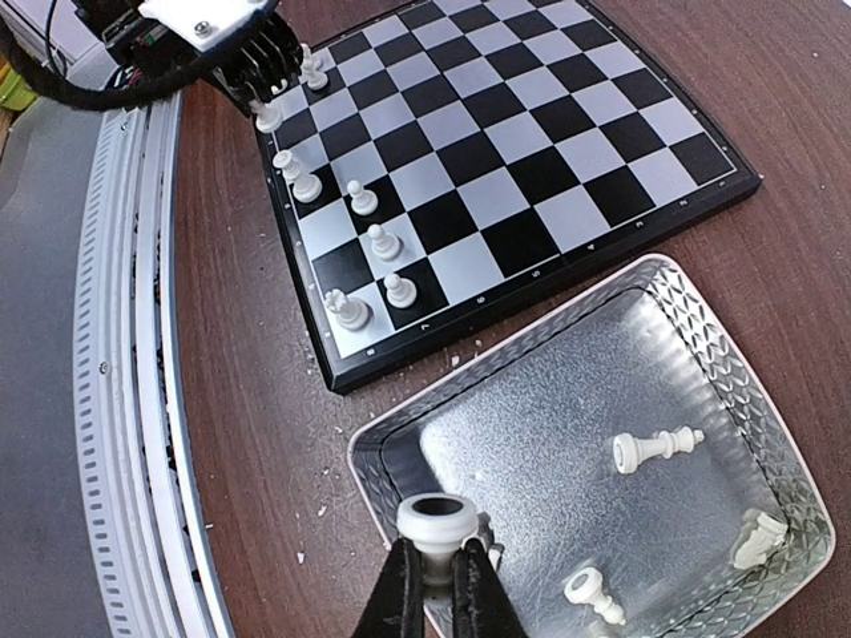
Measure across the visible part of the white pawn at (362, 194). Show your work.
Physical span ≈ 1.9 cm
Endpoints: (359, 183), (367, 214)
Span in the image = √((367 − 359)² + (214 − 183)²) = 32 px
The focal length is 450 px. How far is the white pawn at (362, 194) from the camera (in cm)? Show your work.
Distance = focal length × physical span / span in the image = 450 × 1.9 / 32 = 26.7 cm
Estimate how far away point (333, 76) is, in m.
0.305
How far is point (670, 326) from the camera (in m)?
0.216
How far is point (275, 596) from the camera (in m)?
0.221
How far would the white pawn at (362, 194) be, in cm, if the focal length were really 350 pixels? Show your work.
Distance = focal length × physical span / span in the image = 350 × 1.9 / 32 = 20.8 cm
